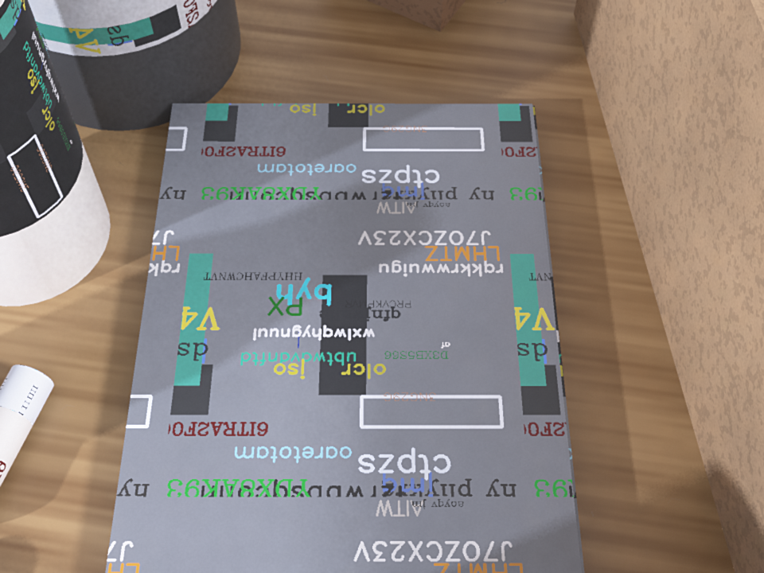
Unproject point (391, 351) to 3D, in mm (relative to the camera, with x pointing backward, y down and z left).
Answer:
(-327, 21, -3)

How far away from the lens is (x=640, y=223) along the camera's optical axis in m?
0.36

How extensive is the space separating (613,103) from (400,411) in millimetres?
149

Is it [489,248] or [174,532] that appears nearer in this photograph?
[174,532]

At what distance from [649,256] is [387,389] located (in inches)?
4.19

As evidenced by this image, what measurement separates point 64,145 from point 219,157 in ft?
0.23

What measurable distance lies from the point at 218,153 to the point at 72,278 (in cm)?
6.9

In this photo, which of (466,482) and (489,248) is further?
(489,248)

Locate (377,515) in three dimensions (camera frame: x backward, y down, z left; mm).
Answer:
(-298, 68, 1)

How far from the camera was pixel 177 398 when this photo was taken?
318 mm

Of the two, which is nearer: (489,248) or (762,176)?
(762,176)

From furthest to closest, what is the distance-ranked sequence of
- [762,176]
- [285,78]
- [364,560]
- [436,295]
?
[285,78] → [436,295] → [364,560] → [762,176]

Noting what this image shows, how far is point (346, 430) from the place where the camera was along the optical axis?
31.2 cm

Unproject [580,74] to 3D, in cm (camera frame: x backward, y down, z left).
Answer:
(-40.5, -8.5, -8.0)

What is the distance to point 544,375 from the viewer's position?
0.32 m

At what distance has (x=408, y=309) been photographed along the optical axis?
1.100 feet

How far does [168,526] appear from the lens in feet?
0.97

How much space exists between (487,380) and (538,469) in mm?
33

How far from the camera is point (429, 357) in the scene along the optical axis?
1.069 feet

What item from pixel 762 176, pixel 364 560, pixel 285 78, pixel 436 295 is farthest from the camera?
pixel 285 78

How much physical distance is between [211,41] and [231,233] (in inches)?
3.11

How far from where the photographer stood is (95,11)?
33.8cm

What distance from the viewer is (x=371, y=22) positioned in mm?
420
